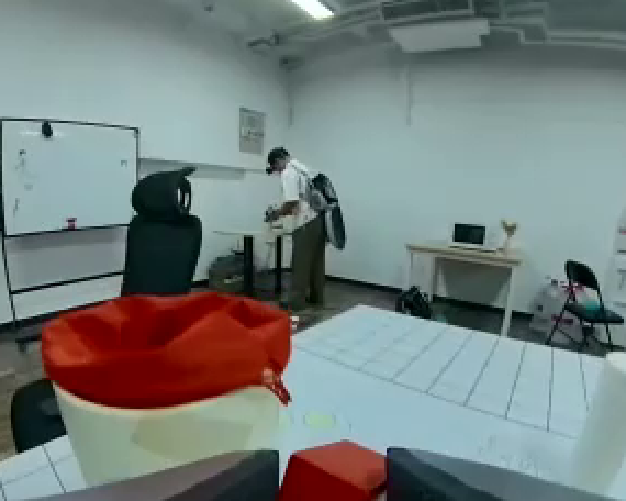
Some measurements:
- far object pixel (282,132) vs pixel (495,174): Pixel (282,132).
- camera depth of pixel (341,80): 4.24 m.
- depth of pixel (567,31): 2.25 m.
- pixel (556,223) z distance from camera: 2.85 m.
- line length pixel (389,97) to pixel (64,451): 4.30 m.
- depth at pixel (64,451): 0.32 m.
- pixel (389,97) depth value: 3.86 m.
